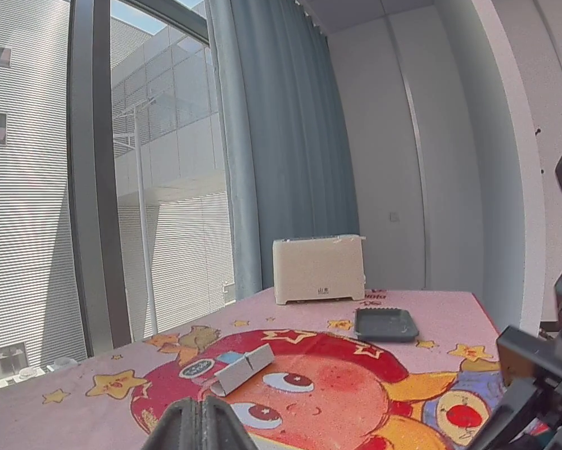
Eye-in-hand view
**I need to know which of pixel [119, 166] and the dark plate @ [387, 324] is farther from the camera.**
Pixel [119, 166].

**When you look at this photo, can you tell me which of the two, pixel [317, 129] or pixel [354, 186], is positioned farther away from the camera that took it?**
Pixel [354, 186].

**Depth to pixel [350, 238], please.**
About 0.78 m.

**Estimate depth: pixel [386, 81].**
About 2.97 m.

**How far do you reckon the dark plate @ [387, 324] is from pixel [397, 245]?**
About 2.73 m.

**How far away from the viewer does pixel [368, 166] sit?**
About 3.15 m.

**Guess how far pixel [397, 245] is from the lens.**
About 3.08 m.

